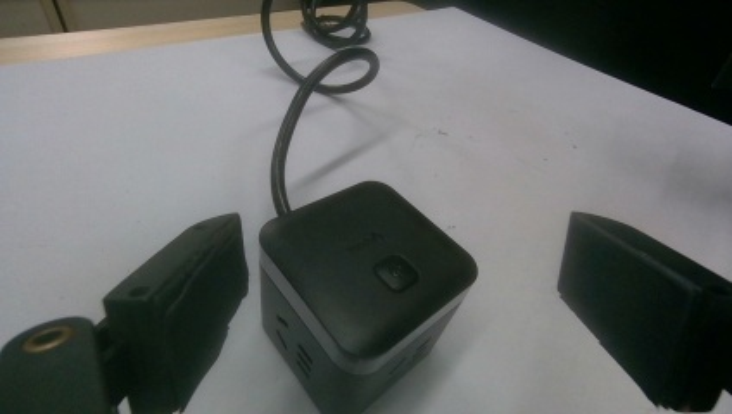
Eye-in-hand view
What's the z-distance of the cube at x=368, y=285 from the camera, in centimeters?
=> 11.6
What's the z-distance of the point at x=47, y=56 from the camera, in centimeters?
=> 31.8
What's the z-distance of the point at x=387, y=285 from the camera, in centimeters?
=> 11.7
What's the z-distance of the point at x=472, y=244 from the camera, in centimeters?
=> 22.1
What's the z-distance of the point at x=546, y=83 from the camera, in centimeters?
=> 42.0
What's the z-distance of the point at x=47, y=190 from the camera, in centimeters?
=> 19.4
